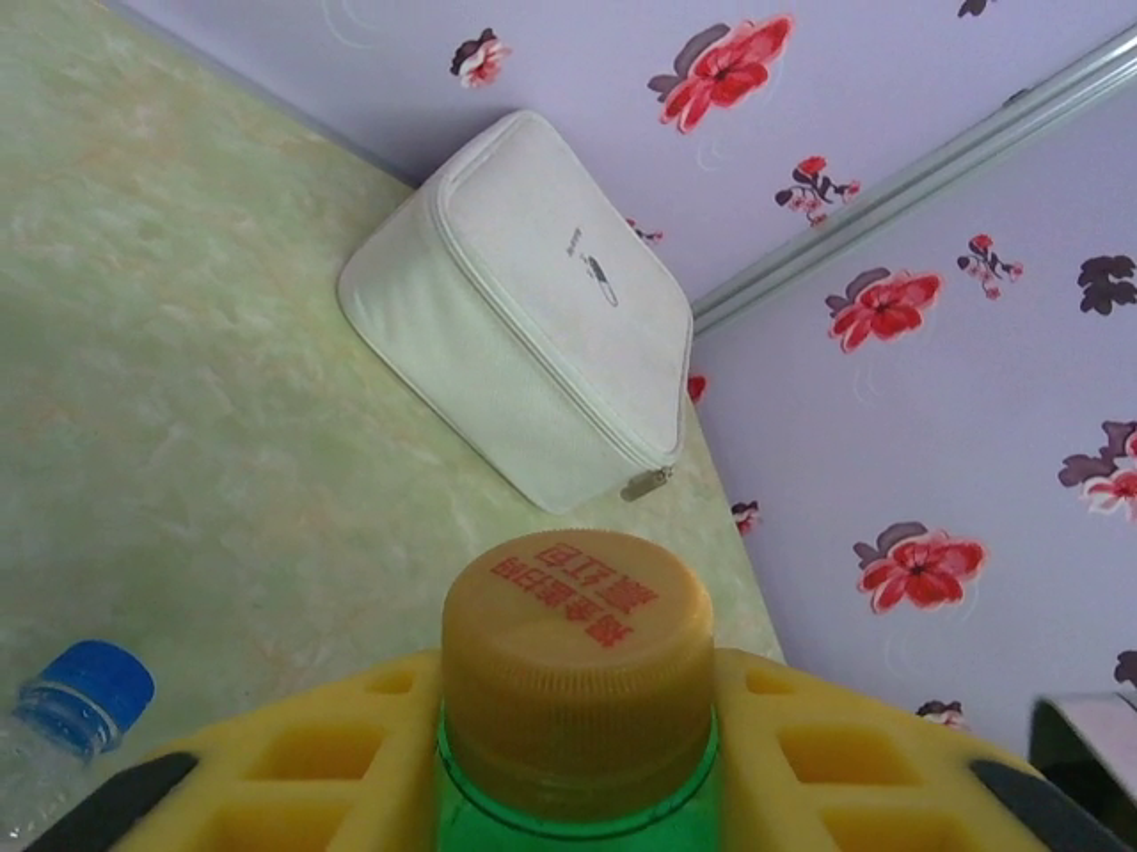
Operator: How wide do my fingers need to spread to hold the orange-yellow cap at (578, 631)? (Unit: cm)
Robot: ~3 centimetres
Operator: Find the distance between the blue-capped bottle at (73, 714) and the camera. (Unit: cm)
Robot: ~20 centimetres
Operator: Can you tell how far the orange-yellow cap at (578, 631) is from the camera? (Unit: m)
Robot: ~0.07 metres
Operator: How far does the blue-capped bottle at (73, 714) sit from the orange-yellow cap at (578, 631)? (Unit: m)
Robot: ~0.20 metres
